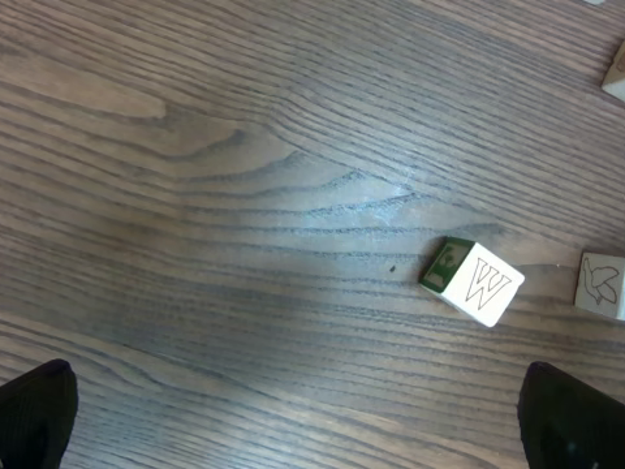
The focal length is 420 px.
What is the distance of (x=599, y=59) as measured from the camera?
234 mm

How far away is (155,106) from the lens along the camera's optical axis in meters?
0.203

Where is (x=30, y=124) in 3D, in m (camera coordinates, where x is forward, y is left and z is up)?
(0.195, 0.135, 0.053)

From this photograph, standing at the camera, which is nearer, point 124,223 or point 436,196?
point 124,223

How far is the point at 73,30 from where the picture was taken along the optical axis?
0.642ft

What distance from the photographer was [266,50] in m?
0.209

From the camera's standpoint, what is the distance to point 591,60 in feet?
0.767

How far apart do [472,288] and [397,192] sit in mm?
60

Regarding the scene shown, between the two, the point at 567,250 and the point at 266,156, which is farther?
the point at 567,250

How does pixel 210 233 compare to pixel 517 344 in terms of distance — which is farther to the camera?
pixel 517 344

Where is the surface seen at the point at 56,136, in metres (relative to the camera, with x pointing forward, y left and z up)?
(0.197, 0.124, 0.047)

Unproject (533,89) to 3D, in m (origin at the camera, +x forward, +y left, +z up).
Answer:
(0.230, -0.118, 0.078)

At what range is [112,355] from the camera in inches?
8.13

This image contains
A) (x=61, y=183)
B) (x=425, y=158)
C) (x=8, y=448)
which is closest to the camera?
(x=8, y=448)

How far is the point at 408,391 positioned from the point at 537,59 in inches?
7.51

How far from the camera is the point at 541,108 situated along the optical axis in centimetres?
23.1

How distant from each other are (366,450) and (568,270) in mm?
149

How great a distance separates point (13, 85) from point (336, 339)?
20.2cm

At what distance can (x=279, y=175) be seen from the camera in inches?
8.41

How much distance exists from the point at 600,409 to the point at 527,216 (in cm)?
17.9

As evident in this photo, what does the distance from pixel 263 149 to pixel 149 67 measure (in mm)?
68

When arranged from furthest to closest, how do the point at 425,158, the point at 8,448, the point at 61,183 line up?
the point at 425,158 → the point at 61,183 → the point at 8,448

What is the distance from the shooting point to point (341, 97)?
21.6 cm
